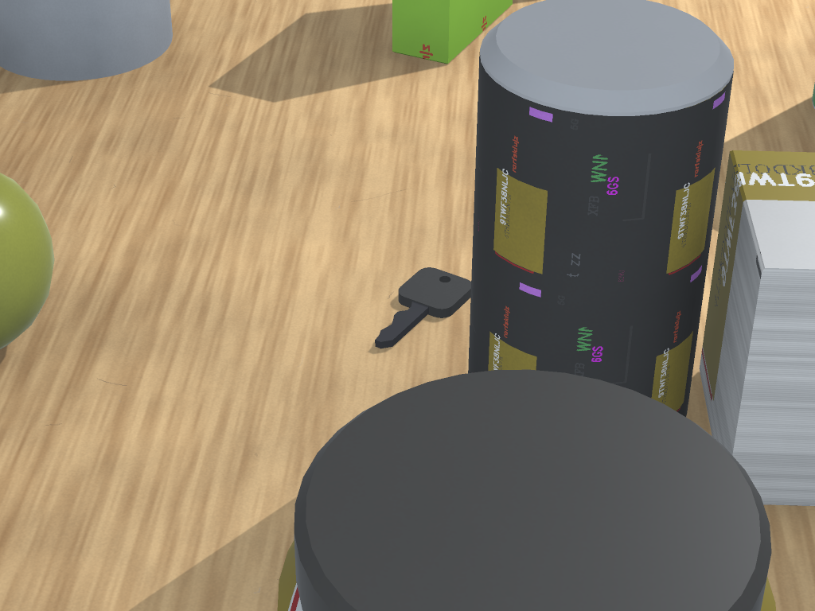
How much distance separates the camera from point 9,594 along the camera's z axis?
0.412 meters

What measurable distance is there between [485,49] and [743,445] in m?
0.128

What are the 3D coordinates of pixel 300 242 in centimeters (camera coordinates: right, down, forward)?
(-3.8, -2.2, 55.6)

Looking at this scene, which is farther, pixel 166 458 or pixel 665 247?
pixel 166 458

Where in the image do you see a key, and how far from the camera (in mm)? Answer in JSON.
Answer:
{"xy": [424, 301], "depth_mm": 519}

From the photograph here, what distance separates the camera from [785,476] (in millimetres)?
436

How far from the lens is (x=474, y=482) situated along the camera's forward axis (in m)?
0.266

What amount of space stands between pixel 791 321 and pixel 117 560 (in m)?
0.189

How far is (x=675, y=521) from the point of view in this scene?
0.846ft

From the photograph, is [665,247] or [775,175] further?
[775,175]

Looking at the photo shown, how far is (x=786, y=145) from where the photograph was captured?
61.6 centimetres

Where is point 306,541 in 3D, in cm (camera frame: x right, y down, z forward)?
(-1.6, 3.8, 25.4)

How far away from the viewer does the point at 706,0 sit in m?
0.732

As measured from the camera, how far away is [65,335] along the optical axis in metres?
0.508

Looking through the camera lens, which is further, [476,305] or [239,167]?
[239,167]

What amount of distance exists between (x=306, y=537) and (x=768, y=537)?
0.075m

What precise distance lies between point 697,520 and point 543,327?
0.170 meters

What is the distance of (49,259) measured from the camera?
1.598 feet
